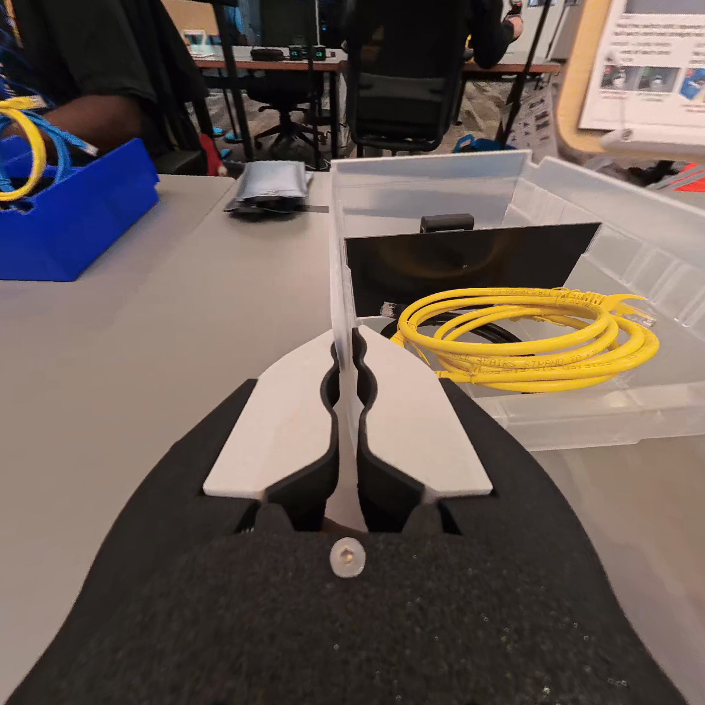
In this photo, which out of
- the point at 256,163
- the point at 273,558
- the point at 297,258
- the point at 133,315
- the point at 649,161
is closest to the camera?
the point at 273,558

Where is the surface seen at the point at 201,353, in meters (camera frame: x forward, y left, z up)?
(0.297, 0.152, -0.001)

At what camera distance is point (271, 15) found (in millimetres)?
2190

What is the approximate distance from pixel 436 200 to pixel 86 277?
47.4 cm

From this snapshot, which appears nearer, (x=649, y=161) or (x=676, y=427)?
(x=676, y=427)

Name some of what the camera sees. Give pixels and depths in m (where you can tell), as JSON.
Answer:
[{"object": "glossy black panel", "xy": [458, 263], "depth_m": 0.241}, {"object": "small dark block", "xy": [446, 223]}, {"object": "coiled yellow ethernet cord", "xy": [534, 343]}, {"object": "black cable", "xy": [484, 332]}, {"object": "grey table", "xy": [152, 362], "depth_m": 0.289}, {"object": "blue bin", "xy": [76, 213], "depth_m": 0.399}]

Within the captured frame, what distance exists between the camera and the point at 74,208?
0.396 meters

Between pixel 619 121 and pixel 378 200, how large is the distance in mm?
311

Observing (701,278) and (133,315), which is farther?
(133,315)

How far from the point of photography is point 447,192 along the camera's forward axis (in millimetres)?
329

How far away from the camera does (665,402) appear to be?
14.3 centimetres

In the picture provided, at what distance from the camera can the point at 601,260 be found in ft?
0.738

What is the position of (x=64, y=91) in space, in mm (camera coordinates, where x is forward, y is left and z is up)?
(674, 655, 594)

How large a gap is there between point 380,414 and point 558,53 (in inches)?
268.65

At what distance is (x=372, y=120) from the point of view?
1.525 metres

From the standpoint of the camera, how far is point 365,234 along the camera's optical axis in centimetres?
35.2

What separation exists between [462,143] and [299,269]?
2246mm

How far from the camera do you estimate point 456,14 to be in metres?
1.181
